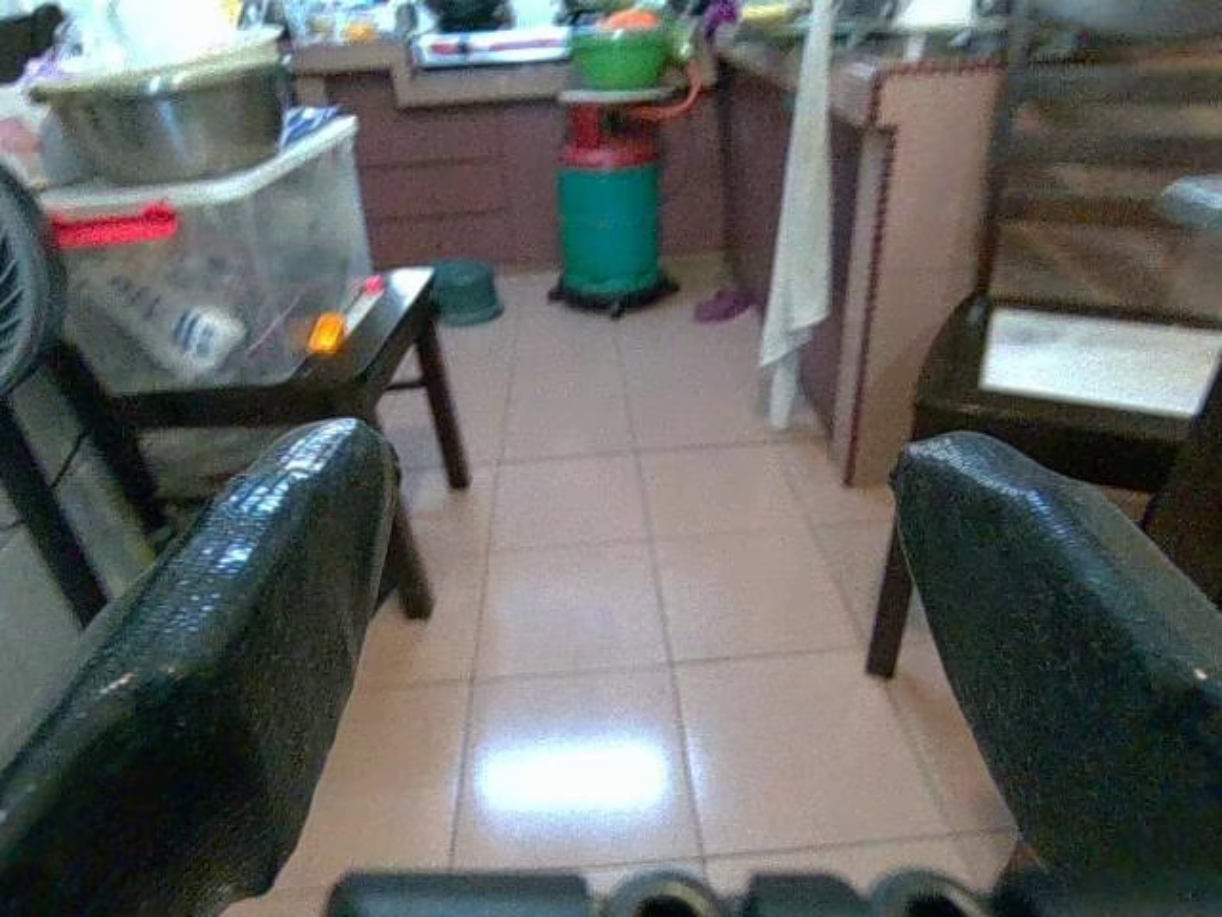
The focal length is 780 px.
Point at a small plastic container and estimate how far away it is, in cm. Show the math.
Pixel: (201, 281)
Edge pixels: (200, 181), (250, 383)
Apparent span = √((250 - 200)² + (383 - 181)²) = 208 px
Physical span ≈ 24.1 cm
Distance = focal length · physical span / apparent span = 780 · 24.1 / 208 = 90.4 cm
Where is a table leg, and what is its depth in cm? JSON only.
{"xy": [430, 352], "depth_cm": 128.9}
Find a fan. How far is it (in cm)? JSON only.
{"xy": [31, 268], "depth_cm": 60.2}
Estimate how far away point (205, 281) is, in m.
0.898
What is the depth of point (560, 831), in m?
0.892
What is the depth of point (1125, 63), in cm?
99.1
